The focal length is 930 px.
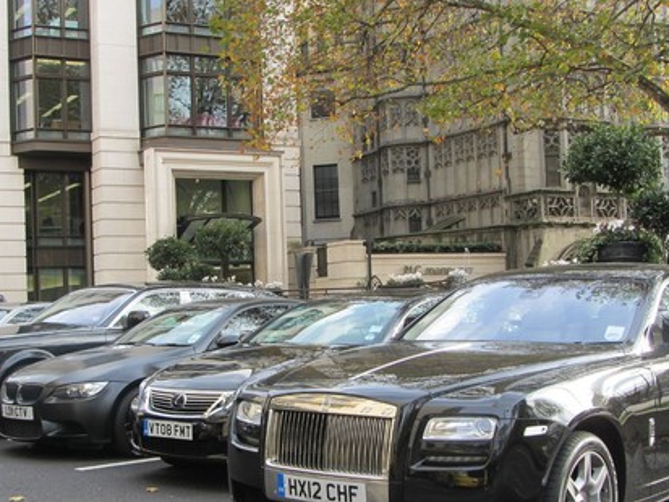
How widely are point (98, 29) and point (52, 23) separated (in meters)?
1.67

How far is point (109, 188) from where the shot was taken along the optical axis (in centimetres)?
3159

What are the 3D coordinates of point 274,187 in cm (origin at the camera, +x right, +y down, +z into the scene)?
(-215, -229, 3351)

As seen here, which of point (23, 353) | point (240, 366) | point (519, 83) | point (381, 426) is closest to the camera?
point (381, 426)

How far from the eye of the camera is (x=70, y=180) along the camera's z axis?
33.1 meters

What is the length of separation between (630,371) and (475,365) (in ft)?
2.96

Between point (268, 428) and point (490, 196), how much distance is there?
93.5 feet

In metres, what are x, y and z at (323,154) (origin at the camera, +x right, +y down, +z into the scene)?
(-0.49, -4.14, 40.24)

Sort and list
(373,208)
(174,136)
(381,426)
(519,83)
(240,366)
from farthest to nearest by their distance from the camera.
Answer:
(373,208), (174,136), (519,83), (240,366), (381,426)

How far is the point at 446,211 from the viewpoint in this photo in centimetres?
3497

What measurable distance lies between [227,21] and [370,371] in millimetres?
9989

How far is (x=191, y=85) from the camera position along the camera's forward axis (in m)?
32.0

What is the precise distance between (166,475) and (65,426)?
3.65 feet

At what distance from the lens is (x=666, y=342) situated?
18.3ft

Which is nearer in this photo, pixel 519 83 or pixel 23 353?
pixel 23 353

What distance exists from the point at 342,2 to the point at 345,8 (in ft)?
0.32

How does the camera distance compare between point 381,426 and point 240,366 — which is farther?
point 240,366

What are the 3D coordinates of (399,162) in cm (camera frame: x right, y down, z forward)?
(253, -344, 3664)

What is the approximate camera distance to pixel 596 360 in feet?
16.6

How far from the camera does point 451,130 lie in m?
34.6

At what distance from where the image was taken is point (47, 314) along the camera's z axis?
38.7ft

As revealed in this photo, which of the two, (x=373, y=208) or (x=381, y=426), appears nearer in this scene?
(x=381, y=426)

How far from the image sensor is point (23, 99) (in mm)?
31865
